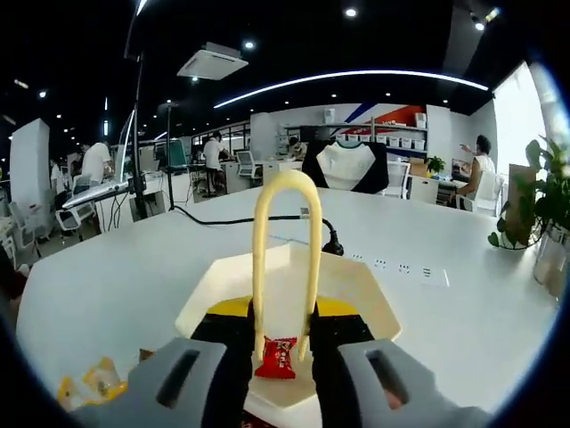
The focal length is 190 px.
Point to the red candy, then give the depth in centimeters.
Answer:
(278, 358), 11.4 centimeters

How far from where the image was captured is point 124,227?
402 millimetres

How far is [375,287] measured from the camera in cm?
17.2

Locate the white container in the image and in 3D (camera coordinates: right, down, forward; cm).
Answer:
(356, 285), at (8.8, 8.7, 19.9)

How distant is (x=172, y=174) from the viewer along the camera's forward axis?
1612 millimetres

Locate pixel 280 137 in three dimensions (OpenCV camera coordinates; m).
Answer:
(-0.045, -2.328, 5.523)

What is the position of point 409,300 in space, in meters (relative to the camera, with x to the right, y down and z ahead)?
(0.158, 0.111, 0.175)

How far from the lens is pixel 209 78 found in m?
2.605

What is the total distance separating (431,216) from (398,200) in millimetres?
210

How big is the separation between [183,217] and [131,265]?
268 millimetres

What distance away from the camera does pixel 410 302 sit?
171 mm

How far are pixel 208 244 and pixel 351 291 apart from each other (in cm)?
26.6

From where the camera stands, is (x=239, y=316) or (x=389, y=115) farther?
(x=389, y=115)

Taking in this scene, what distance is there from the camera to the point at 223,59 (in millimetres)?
2018

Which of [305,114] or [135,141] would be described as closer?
[135,141]

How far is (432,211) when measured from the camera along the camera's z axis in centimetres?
51.1

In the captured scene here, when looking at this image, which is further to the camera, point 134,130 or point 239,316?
point 134,130

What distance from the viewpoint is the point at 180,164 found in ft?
4.987

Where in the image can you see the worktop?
(107,285)

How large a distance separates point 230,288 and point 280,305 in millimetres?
66
